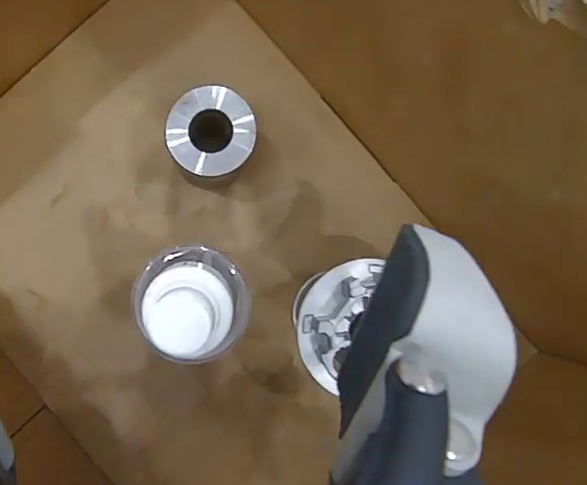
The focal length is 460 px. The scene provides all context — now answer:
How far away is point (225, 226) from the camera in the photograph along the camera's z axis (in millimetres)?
244

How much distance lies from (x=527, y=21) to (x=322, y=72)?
11.7cm

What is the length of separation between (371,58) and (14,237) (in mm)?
195

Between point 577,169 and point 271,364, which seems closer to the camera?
point 577,169

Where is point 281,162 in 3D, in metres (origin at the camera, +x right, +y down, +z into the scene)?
(-0.007, -0.039, 0.248)

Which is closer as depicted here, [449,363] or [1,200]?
[449,363]

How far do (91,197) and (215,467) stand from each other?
15.5cm

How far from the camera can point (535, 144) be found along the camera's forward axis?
0.512 ft

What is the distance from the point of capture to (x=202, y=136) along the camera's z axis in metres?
0.209

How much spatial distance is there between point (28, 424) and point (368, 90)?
225mm

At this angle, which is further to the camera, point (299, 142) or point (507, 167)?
point (299, 142)

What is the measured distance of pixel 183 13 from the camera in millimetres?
237

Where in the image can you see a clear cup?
[189,313]

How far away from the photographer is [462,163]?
196mm

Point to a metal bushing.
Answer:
[214, 130]

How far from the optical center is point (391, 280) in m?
0.100

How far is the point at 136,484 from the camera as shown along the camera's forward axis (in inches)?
9.37

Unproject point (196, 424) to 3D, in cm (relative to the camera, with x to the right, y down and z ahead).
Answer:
(-5.1, 9.8, 24.3)

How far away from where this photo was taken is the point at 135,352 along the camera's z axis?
237mm
